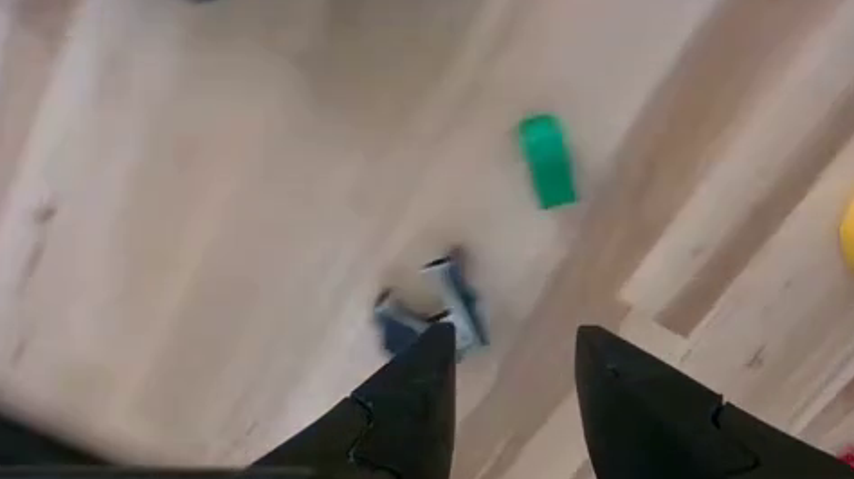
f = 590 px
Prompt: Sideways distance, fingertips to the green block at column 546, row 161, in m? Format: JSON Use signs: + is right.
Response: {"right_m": 0.023}

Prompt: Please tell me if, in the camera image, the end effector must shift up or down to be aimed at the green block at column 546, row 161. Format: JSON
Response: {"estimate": "up"}

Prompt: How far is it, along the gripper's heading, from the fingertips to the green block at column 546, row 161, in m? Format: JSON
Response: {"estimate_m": 0.147}

